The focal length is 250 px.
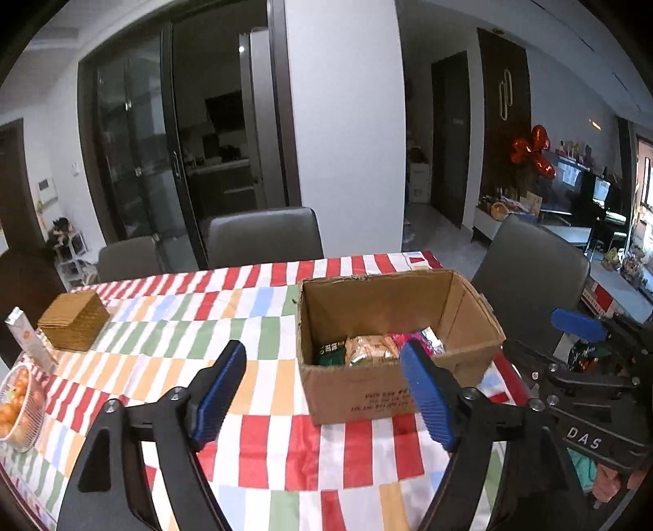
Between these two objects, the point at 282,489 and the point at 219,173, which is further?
the point at 219,173

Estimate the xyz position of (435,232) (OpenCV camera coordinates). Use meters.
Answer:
(1.227, -0.493, 2.521)

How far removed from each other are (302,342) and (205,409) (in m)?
0.20

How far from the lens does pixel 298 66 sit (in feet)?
3.05

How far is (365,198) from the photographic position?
1.37 m

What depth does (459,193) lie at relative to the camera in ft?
8.28

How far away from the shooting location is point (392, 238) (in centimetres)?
151.8

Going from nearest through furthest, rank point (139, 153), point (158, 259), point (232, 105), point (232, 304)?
point (232, 304) < point (158, 259) < point (139, 153) < point (232, 105)

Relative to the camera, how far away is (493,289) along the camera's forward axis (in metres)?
0.72

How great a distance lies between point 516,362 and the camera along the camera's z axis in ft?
0.38

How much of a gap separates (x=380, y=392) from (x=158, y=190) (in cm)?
176.6

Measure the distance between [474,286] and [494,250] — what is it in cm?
15.6

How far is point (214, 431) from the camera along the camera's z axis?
0.255 feet

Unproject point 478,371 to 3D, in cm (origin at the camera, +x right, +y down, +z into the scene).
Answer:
(18.8, 11.3, 24.8)

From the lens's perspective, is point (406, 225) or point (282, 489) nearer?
point (282, 489)

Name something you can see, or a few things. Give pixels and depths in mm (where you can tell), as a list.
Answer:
- wicker box [73,322]
- small carton [29,339]
- open cardboard box [367,392]: 249 mm

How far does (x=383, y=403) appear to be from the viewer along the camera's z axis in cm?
27.2

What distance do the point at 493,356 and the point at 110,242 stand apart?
223.7 centimetres
